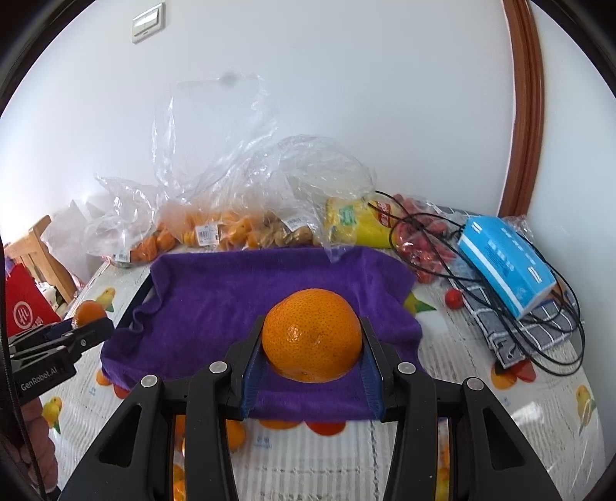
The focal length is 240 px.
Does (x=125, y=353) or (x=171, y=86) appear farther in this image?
(x=171, y=86)

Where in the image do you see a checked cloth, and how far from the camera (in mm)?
(487, 317), 229 mm

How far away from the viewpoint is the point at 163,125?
215mm

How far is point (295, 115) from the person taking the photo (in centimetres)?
37.6

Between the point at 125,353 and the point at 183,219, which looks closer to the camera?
the point at 125,353

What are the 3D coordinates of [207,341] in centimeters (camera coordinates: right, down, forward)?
(-12.4, 9.3, 25.0)

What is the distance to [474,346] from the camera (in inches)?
8.62

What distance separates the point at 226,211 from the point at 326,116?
24.7cm

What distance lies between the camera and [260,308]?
289mm

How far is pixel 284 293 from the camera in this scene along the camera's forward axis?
0.308m

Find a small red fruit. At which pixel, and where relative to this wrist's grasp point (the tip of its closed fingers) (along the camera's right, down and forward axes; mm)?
(454, 298), offset (181, 9, 133)

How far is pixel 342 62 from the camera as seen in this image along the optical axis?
308 mm

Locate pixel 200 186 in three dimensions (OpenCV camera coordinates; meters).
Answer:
(-0.119, -0.080, 0.223)

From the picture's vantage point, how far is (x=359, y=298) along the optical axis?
283 millimetres

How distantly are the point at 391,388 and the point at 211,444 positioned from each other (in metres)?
0.058

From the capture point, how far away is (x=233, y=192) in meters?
0.324

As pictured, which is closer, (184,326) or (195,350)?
(195,350)

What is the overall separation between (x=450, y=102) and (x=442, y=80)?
0.158 ft

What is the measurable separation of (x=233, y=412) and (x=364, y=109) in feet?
1.514
